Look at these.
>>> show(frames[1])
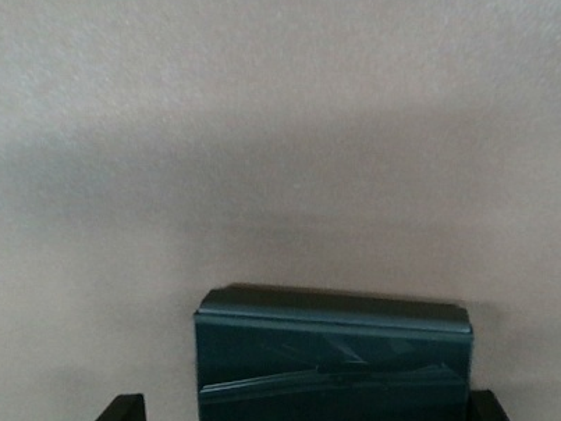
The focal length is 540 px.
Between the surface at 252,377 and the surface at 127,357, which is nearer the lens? surface at 252,377
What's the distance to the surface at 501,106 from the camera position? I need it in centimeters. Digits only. 12.6
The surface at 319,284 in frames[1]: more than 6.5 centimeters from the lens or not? yes
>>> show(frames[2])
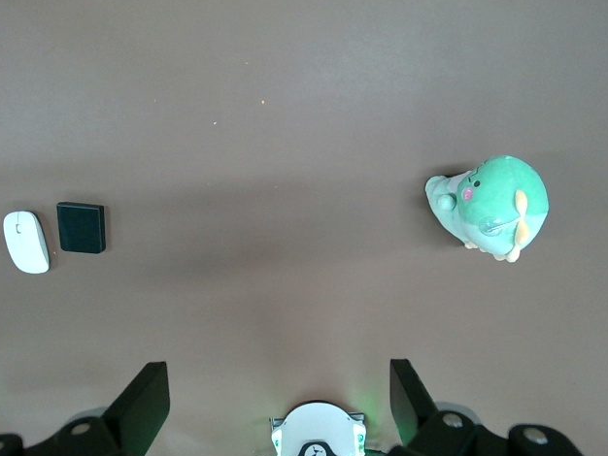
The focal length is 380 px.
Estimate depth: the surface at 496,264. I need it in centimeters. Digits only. 64.3
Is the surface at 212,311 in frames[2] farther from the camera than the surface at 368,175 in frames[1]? yes
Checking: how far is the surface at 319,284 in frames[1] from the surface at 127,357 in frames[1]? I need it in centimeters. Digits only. 6.5
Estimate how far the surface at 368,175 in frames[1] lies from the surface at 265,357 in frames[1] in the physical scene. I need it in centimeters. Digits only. 5.4
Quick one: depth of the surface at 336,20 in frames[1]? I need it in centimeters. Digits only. 13.1
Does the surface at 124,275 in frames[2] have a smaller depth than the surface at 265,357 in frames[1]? no
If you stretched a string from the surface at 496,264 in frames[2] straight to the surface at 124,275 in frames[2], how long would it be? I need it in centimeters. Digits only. 65.4
